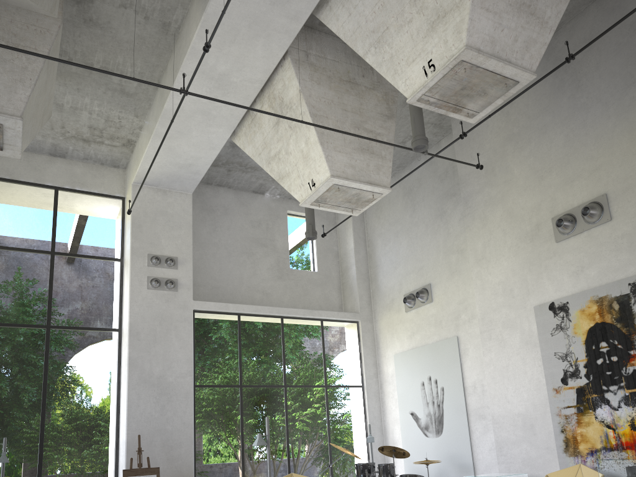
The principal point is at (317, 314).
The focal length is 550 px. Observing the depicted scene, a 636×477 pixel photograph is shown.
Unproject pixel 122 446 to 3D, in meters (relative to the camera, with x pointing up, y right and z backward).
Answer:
(-2.77, -4.08, -11.41)

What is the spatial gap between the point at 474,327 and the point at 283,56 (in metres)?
6.51

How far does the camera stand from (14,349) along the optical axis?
23.9 m

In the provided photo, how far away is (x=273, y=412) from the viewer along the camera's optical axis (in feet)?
102

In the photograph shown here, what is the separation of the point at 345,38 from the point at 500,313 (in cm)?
564

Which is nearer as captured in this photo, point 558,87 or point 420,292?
point 558,87

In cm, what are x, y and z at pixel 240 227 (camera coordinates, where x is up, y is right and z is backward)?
(233, -208, -1453)

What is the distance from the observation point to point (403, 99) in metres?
11.4

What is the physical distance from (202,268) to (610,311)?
30.2 ft

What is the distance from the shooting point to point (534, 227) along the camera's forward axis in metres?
9.85

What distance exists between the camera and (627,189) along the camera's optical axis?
8.36 meters

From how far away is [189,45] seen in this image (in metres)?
8.55

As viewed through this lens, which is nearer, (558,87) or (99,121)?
(558,87)

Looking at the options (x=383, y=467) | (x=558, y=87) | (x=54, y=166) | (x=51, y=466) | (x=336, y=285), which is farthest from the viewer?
(x=51, y=466)

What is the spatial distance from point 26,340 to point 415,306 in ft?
61.7

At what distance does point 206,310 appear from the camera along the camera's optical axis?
12.8m

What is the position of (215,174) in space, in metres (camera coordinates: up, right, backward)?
(3.56, -2.61, -13.91)

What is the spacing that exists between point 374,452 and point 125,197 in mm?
8837

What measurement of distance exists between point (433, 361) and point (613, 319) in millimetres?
4752

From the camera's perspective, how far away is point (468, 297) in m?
11.8

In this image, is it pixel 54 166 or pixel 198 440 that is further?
pixel 198 440

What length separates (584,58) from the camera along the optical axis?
9.16 metres

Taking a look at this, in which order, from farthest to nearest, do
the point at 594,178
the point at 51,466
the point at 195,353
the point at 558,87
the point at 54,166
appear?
the point at 195,353, the point at 51,466, the point at 54,166, the point at 558,87, the point at 594,178
